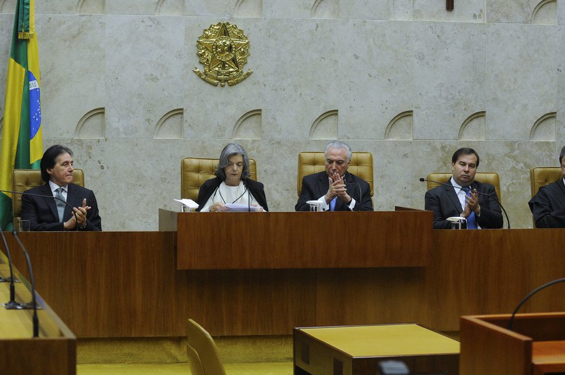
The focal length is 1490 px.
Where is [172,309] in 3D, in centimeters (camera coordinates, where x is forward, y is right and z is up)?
(809, -60, -66)

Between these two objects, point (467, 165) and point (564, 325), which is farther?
point (467, 165)

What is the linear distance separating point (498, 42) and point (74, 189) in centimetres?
470

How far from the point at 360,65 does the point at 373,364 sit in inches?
320

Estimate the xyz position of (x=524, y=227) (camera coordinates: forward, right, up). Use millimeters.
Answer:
(13016, 2107, -346)

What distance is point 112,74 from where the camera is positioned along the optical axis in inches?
472

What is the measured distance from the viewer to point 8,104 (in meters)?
11.2

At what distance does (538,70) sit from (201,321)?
19.1 ft

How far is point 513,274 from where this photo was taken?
27.9ft

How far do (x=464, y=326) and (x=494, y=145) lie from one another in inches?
361

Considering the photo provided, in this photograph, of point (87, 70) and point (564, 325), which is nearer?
point (564, 325)

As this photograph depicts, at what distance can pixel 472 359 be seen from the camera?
145 inches

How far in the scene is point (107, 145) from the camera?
12.0 m

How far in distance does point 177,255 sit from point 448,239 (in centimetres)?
163

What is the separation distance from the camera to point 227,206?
8.44 m

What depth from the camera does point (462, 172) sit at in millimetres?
10156

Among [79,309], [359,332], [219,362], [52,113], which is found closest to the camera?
[219,362]

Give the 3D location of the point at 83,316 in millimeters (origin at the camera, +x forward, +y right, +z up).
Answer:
(7875, -1050, -681)

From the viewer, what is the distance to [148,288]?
26.3 ft

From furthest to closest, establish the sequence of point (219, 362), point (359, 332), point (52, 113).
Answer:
1. point (52, 113)
2. point (359, 332)
3. point (219, 362)

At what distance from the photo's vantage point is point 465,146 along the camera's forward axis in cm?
1271

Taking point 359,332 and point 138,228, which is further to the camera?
point 138,228

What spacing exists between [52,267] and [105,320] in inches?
16.0
